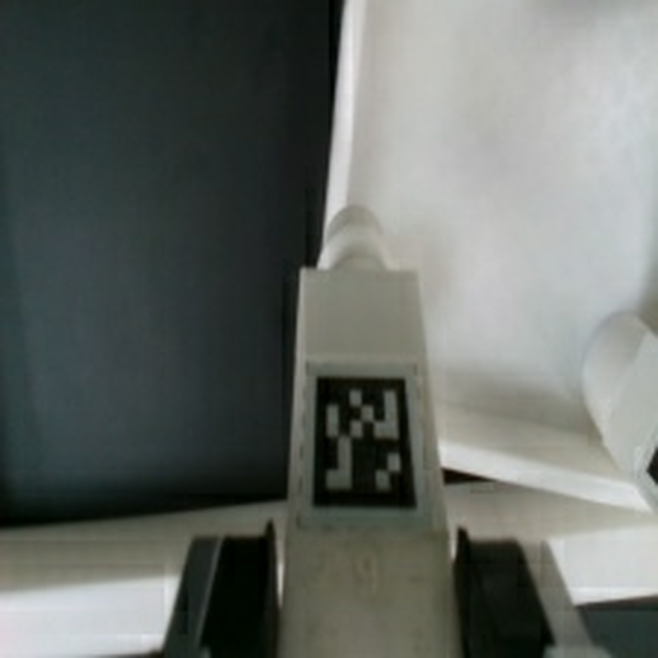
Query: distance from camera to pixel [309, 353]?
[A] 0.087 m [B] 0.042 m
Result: A
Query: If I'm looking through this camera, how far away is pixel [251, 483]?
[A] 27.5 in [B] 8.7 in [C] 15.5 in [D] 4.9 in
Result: B
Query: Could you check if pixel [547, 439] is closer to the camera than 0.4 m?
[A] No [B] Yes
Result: B
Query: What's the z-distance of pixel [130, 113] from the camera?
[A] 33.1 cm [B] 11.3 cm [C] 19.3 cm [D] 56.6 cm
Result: C
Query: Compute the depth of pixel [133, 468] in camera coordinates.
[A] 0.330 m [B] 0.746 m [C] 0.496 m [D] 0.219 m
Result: D
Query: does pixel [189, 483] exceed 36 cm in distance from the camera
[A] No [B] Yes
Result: A
